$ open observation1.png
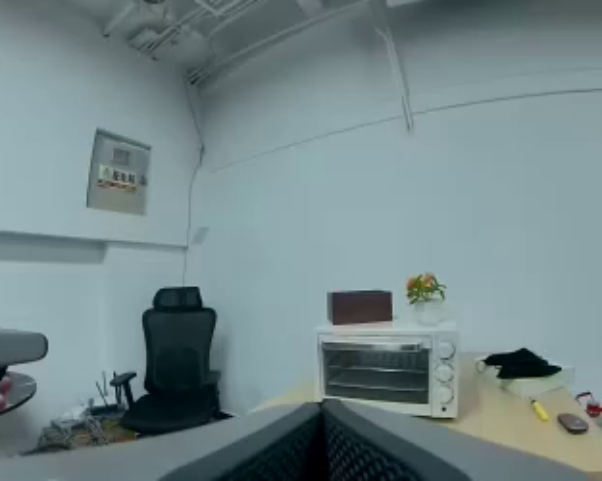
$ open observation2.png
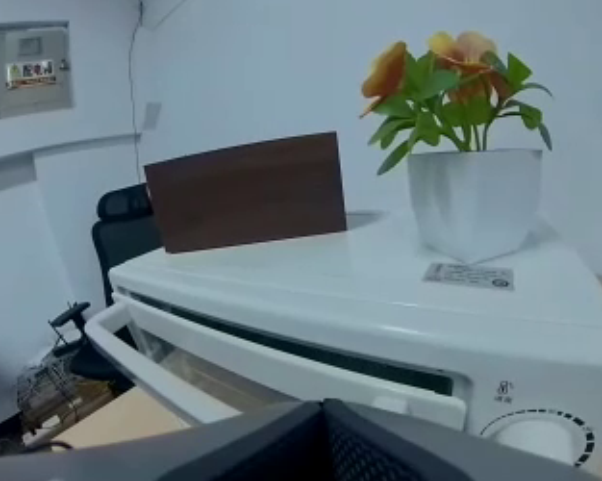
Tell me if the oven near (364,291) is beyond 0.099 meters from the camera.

yes

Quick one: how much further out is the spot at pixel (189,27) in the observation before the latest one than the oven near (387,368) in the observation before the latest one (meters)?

1.15 meters

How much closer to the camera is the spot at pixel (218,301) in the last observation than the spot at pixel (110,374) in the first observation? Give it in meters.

1.55 meters

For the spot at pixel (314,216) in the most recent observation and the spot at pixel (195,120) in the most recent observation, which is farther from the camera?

the spot at pixel (195,120) in the most recent observation

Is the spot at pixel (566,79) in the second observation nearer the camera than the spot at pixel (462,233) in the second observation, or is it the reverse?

the spot at pixel (462,233) in the second observation

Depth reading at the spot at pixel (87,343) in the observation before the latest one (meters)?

1.68 meters

